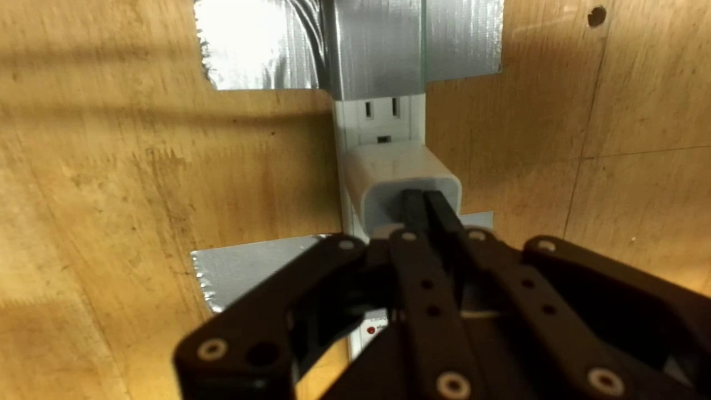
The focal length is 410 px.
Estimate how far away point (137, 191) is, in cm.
22.4
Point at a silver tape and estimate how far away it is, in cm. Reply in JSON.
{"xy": [339, 46], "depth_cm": 18.1}
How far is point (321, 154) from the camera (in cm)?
23.0
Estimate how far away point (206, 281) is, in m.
0.26
